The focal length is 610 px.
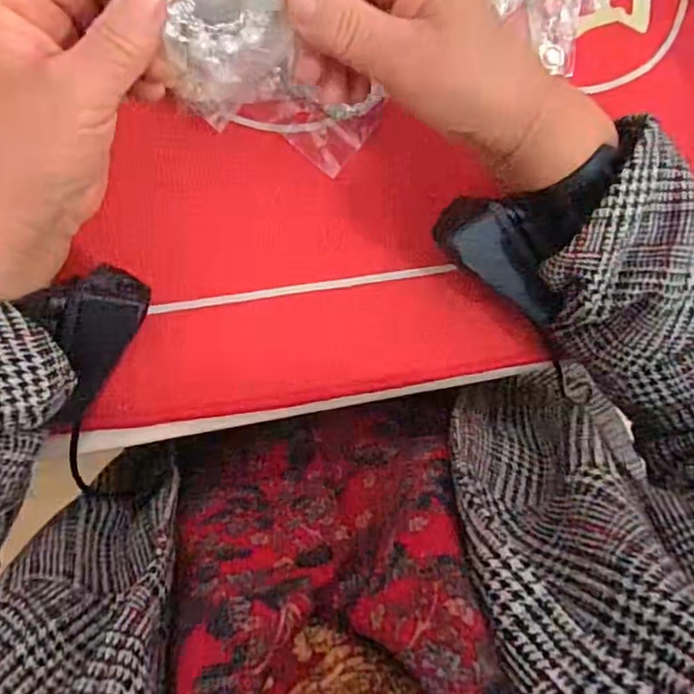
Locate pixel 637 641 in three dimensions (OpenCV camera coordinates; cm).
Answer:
(8.4, 8.3, 18.8)

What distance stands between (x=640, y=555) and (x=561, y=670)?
0.046 meters

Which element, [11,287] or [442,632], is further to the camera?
[11,287]

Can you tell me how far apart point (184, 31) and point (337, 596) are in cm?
22.7

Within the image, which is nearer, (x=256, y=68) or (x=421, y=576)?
(x=421, y=576)

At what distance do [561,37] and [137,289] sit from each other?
0.844 ft

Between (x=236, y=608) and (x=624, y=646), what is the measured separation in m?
0.124

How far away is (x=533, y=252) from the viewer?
27.9cm

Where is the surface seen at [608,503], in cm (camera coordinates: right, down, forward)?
(9.3, 5.4, 22.7)

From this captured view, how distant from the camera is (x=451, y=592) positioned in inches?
7.91

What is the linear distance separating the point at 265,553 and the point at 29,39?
0.695ft

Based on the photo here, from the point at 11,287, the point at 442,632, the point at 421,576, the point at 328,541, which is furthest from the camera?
the point at 328,541

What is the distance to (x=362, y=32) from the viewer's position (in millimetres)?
220

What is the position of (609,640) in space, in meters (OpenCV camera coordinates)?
(0.078, 0.086, 0.195)

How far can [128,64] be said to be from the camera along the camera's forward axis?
0.212m

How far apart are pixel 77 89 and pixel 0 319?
87 mm

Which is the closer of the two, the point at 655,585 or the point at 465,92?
the point at 655,585

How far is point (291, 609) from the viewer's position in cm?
22.2

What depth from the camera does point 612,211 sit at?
0.790 feet

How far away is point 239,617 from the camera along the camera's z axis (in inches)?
8.61

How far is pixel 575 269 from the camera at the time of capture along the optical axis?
0.253 meters

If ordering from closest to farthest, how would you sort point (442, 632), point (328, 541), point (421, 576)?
point (442, 632)
point (421, 576)
point (328, 541)

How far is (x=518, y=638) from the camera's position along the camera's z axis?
193mm
